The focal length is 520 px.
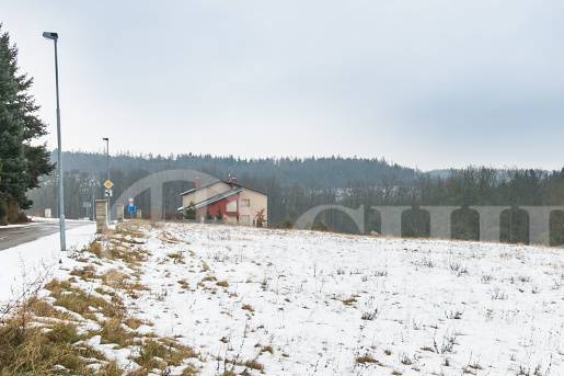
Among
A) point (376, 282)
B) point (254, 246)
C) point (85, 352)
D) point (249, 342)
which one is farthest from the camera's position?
point (254, 246)

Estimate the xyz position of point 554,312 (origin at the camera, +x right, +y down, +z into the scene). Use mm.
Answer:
(6096, 2776, 10608)

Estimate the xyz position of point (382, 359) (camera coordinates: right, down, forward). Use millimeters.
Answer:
(1525, 2595, 7565)

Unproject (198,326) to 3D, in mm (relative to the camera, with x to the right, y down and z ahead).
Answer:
(-1323, 2307, 8845)

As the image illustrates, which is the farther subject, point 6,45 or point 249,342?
point 6,45

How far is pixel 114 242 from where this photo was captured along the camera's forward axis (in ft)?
57.7

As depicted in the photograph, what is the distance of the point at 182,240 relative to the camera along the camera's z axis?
70.0 feet

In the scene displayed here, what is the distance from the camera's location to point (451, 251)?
71.7 feet

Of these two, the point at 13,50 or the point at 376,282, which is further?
the point at 13,50

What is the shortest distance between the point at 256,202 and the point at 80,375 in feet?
227

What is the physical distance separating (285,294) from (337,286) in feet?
5.59

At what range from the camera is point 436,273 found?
1522cm

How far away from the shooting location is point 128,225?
1052 inches

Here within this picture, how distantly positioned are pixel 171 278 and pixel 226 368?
19.4ft

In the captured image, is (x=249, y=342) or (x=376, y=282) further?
(x=376, y=282)

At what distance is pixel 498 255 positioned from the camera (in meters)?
20.4

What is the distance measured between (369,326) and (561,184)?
7132cm

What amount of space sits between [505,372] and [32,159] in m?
36.8

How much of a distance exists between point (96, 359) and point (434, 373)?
4.40 metres

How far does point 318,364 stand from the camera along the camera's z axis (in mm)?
7278

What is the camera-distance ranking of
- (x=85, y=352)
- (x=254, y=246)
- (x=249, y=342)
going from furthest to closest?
1. (x=254, y=246)
2. (x=249, y=342)
3. (x=85, y=352)

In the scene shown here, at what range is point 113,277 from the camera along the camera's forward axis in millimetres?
11527

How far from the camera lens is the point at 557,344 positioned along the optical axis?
8.28 metres
